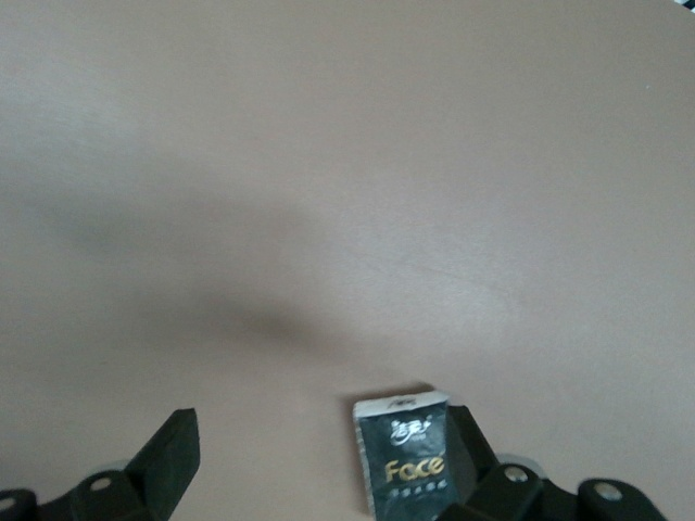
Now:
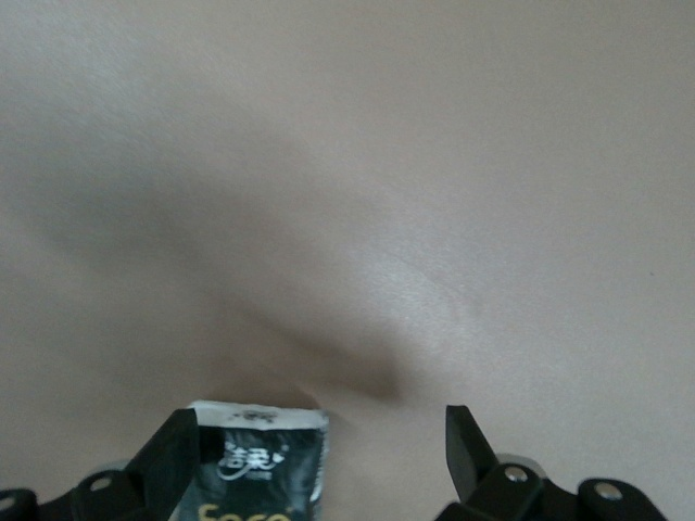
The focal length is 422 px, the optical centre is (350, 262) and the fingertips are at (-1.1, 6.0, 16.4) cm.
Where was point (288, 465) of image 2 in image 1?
[434, 427]
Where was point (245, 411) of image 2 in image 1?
[395, 401]
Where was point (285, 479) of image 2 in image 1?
[434, 436]
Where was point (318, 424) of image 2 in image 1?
[444, 399]
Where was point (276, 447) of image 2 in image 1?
[424, 417]
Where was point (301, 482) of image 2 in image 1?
[442, 435]
